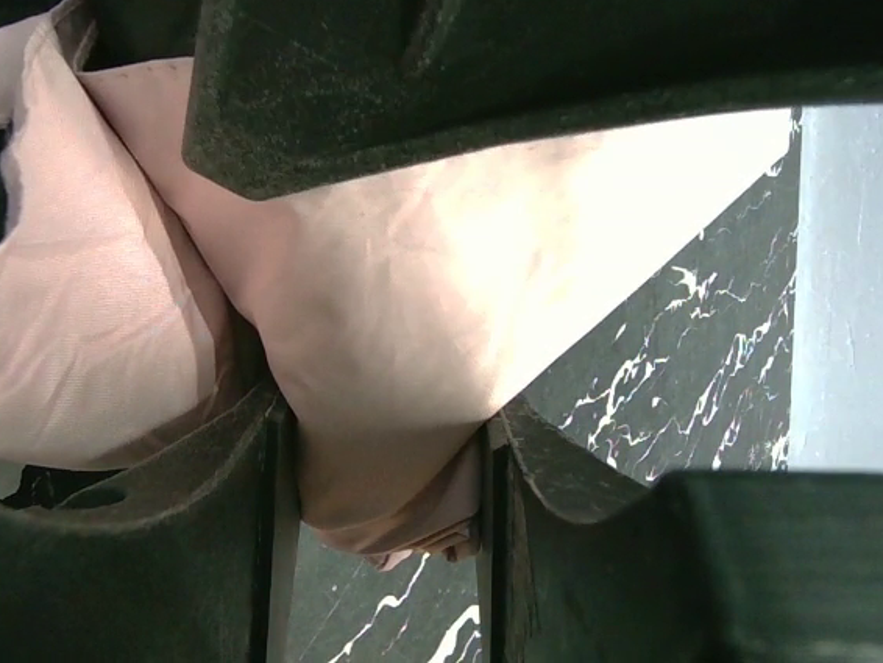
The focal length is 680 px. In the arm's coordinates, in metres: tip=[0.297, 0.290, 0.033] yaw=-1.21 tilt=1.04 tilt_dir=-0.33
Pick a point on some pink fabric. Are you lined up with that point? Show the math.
Pink fabric: at (28, 347)
Going straight down, the gripper lands at: (322, 359)
Gap right in the picture ≈ -0.074 m
Gap up in the picture ≈ 0.020 m
Picture right, in the arm's axes = (cos(yaw), sin(yaw)) = (cos(-1.21), sin(-1.21)) = (0.353, -0.936)
Picture up, in the arm's axes = (-sin(yaw), cos(yaw)) = (0.936, 0.353)
Move = gap right · picture right + gap up · picture up = -0.074 · (0.353, -0.936) + 0.020 · (0.936, 0.353) = (-0.007, 0.076) m
Goal = tip + move = (0.297, 0.290) + (-0.007, 0.076) = (0.290, 0.366) m
Length of the move = √((-0.007)² + 0.076²) = 0.076 m
Lined up (within 0.02 m)? 0.076 ≥ 0.02, so no
